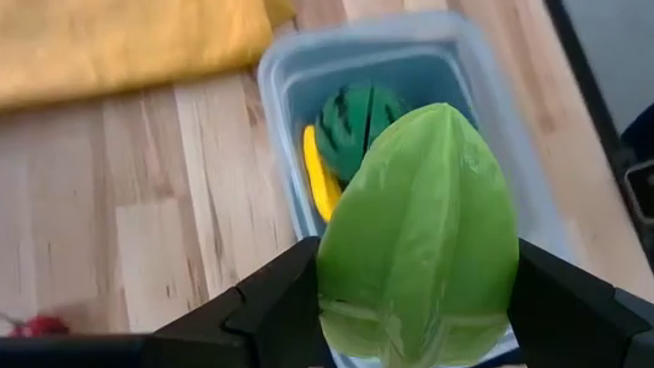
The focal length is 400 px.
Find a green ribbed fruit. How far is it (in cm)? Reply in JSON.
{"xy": [419, 240], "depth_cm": 8.6}
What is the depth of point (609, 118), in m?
0.338
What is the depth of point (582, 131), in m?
0.330
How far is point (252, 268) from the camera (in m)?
0.253
